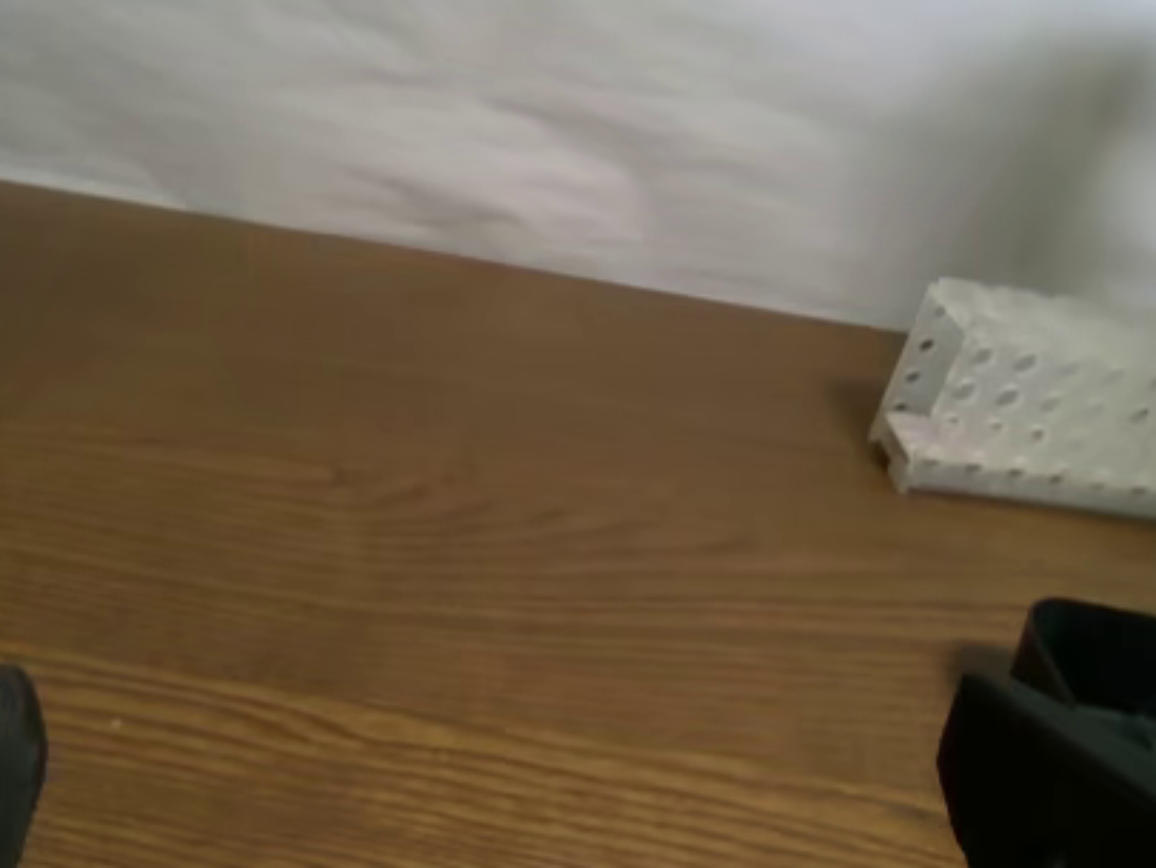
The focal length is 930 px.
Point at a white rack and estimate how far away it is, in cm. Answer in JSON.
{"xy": [1066, 401], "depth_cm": 44.0}
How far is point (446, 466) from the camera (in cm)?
42.4
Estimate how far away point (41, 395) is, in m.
0.428
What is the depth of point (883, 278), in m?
0.616
